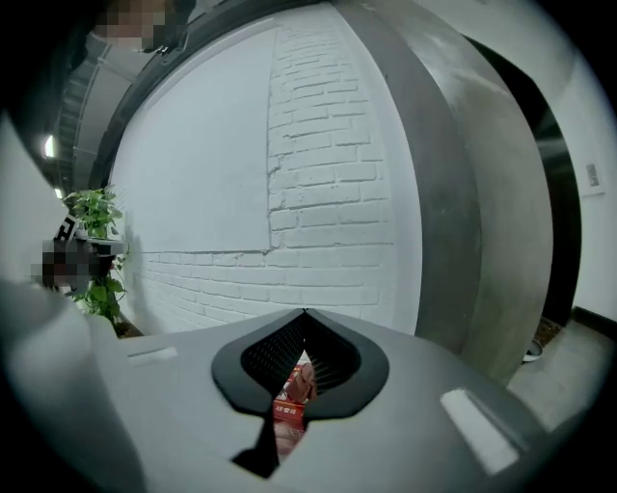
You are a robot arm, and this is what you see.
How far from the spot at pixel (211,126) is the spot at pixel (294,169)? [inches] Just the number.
19.7
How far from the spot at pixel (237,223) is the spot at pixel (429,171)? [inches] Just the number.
23.3
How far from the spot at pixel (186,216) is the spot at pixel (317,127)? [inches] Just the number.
25.2
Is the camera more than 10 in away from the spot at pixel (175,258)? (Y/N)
Y.
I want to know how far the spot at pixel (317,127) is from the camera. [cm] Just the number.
38.0
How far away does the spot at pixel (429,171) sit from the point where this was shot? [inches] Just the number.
11.3
